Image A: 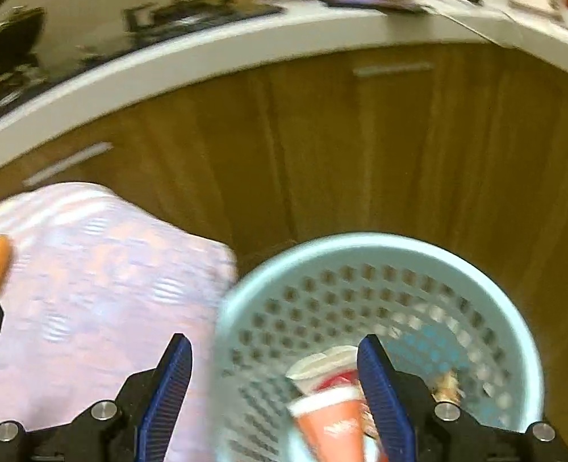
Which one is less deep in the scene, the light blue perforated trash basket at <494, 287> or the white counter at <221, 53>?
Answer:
the light blue perforated trash basket
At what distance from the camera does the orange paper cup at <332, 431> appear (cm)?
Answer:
33.4 cm
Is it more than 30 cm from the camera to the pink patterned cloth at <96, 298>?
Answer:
no
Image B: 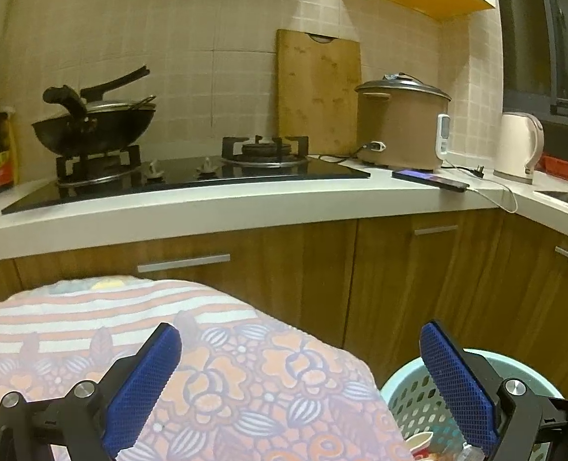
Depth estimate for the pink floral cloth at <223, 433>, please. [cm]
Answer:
19.3 cm
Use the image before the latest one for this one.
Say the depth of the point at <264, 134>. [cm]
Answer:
50.8 cm
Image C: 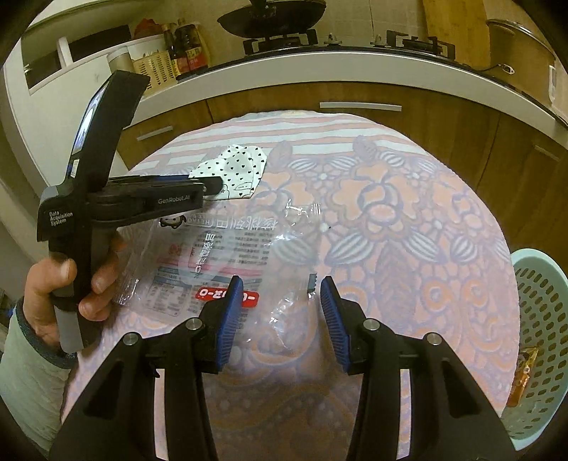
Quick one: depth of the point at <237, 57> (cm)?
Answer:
71.9 cm
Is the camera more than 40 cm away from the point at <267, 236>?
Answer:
no
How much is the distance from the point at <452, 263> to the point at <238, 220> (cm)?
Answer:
18.3 cm
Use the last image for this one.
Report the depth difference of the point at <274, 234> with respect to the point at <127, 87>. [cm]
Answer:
8.9 cm
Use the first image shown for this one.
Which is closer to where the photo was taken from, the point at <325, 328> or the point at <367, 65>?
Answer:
the point at <325, 328>
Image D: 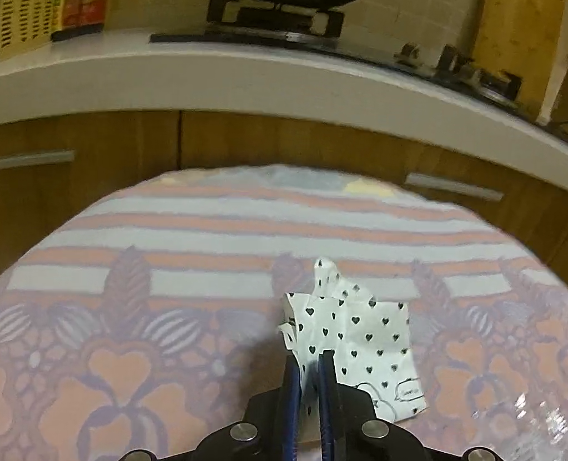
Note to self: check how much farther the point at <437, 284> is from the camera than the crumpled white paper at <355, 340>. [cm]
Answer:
8.9 cm
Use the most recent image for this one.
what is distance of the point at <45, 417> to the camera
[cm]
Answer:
11.1 cm
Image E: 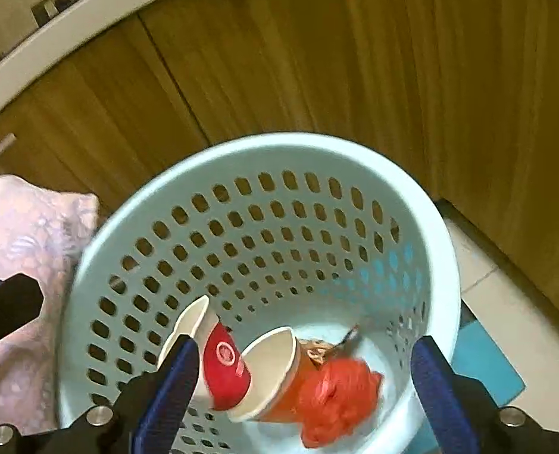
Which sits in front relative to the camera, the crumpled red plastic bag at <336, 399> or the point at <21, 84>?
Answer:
the crumpled red plastic bag at <336, 399>
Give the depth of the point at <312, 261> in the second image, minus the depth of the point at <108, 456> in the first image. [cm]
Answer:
46.6 cm
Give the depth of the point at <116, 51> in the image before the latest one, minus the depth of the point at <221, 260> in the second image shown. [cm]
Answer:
-20.2 cm
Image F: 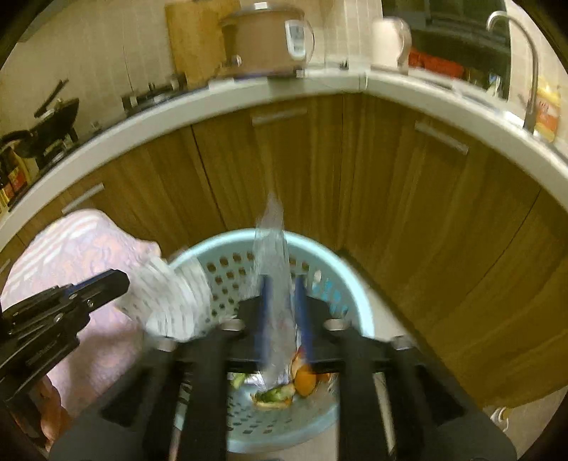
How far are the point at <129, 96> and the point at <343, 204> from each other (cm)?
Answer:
85.3 cm
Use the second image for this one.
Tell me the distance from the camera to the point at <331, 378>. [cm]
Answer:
25.7 cm
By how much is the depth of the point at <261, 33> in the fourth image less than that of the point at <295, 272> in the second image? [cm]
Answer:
8.6 cm
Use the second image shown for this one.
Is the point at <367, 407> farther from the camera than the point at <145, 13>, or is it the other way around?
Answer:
the point at <145, 13>
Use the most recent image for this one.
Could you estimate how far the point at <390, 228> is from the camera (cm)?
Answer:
65.0 cm
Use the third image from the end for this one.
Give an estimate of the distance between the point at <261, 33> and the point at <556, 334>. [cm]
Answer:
50.1 cm
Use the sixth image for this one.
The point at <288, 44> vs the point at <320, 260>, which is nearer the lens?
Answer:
the point at <320, 260>
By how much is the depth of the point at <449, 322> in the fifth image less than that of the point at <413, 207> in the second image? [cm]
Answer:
39.4 cm
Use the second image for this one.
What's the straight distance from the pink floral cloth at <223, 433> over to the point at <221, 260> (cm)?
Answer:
29.0 cm
